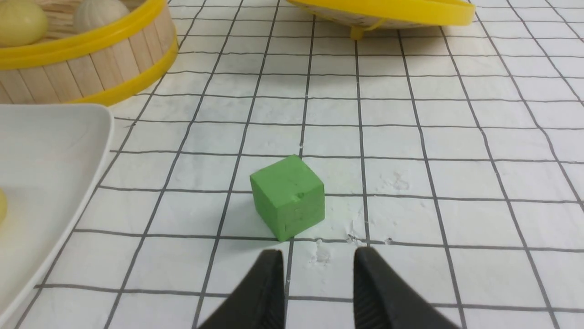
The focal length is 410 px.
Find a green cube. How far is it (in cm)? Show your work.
Pixel: (288, 197)
Edge pixels: (271, 164), (307, 228)
Size in the image = √((307 − 271)² + (228 − 164)²) = 73 px
Physical size ≈ 4.4 cm
Distance = focal length × physical size ÷ size in the image = 410 × 4.4 ÷ 73 = 24.7 cm
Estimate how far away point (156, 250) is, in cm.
24.7
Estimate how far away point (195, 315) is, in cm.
21.6
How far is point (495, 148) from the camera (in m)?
0.300
